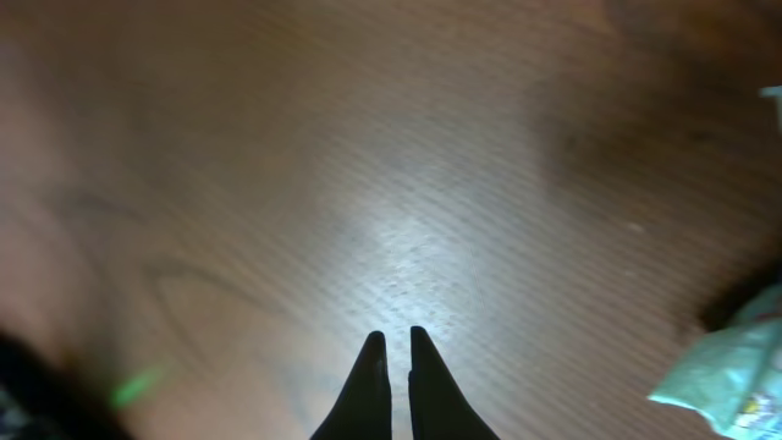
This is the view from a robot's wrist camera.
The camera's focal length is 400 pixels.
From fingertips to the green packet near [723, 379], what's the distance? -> 102 mm
